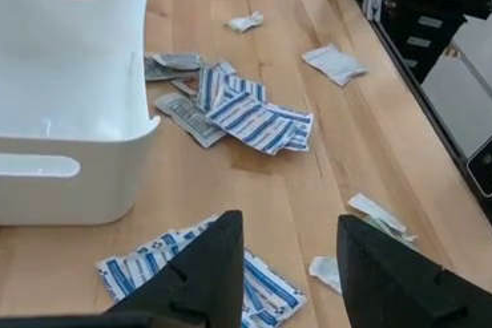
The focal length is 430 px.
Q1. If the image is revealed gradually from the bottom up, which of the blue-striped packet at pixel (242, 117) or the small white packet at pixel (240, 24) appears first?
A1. the blue-striped packet

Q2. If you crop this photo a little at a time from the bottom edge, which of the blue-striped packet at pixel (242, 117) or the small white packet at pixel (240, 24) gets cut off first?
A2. the blue-striped packet

